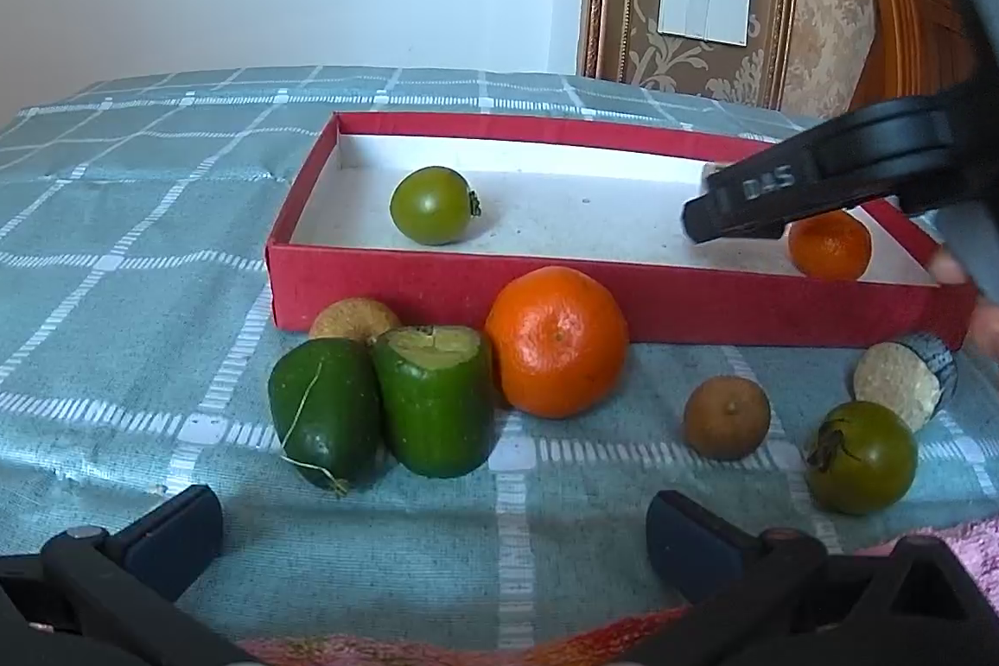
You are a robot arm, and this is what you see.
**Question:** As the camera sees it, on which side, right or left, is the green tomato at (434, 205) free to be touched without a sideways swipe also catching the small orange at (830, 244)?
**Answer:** left

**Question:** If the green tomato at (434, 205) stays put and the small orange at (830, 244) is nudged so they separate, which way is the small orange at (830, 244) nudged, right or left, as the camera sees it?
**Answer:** right

